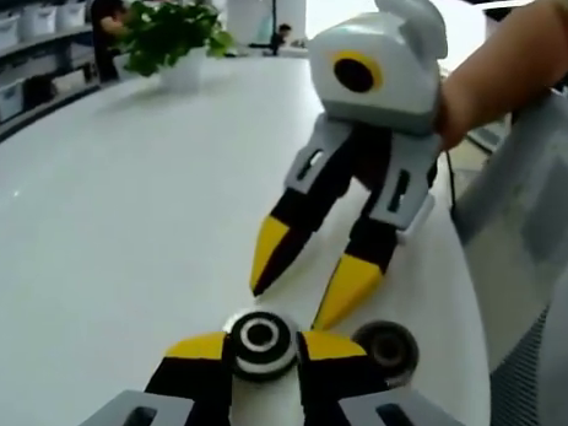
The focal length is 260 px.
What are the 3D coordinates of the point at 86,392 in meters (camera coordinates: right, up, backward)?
(-0.112, -0.106, -0.091)

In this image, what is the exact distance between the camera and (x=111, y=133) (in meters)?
0.400

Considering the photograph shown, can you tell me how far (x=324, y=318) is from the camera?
0.408 ft

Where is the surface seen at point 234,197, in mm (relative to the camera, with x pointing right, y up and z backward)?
(-47, 15, -249)

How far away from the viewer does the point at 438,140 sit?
0.130 meters

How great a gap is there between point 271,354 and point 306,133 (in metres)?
0.338

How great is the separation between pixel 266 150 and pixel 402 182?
228 millimetres

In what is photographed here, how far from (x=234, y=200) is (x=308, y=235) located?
0.330 ft

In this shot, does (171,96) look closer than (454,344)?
No

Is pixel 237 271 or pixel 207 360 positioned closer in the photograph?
pixel 207 360

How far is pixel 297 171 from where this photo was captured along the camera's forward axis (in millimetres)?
169

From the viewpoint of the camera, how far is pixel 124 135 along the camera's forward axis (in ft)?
1.258

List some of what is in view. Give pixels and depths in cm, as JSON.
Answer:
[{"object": "potted plant", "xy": [172, 32], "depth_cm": 51.5}, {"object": "metal wheel", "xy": [263, 339], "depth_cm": 12.2}]

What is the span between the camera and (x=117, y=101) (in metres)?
0.627

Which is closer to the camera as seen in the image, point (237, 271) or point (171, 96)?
point (237, 271)

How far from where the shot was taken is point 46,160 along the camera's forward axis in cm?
32.1

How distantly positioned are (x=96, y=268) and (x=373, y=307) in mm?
210

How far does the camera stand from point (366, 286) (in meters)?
0.121
